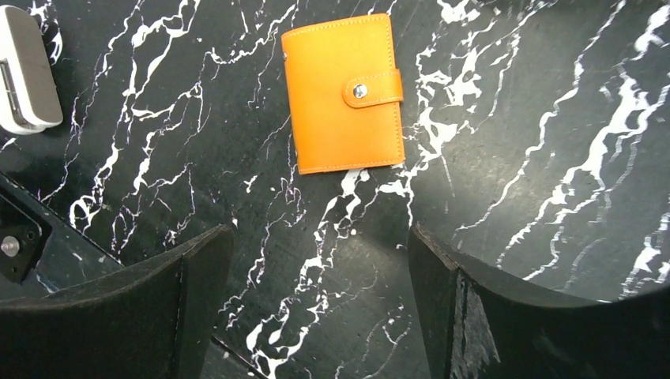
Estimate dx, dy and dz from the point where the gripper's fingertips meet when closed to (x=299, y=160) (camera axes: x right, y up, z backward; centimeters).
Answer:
(-1.9, 4.1, -10.3)

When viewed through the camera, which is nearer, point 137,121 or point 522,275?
point 522,275

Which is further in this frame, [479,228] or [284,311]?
[284,311]

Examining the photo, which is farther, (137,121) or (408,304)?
(137,121)

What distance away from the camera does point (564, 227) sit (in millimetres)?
230

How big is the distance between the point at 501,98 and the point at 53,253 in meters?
0.416

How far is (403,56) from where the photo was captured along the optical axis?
245 millimetres

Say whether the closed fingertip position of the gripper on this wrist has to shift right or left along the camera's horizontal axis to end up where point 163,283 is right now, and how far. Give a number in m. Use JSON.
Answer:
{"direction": "left", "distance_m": 0.036}

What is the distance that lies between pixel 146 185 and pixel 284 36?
0.174 meters

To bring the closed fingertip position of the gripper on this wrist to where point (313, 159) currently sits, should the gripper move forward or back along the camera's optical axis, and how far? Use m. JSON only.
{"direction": "forward", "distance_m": 0.097}

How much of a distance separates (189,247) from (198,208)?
0.187 m

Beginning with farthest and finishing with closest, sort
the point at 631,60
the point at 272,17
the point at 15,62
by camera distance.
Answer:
the point at 15,62
the point at 272,17
the point at 631,60

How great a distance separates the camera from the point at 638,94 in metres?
0.216

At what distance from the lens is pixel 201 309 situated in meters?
0.109

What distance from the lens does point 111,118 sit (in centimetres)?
30.1

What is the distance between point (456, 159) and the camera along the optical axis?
0.794 ft

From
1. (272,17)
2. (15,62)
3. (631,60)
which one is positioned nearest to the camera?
(631,60)

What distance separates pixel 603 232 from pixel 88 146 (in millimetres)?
416

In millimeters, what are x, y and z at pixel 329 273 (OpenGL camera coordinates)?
(-4, -63, -267)

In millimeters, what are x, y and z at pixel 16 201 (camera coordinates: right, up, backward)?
(-309, -8, -328)

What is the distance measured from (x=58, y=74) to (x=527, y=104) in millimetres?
396

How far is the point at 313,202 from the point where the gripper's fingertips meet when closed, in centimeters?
11.8

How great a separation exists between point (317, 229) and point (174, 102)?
0.162 meters

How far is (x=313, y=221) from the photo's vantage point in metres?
0.267

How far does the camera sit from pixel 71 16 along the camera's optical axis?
0.995 feet

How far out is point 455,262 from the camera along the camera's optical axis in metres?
0.097

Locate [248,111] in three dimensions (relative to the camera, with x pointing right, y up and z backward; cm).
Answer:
(-6.9, 6.5, -27.3)
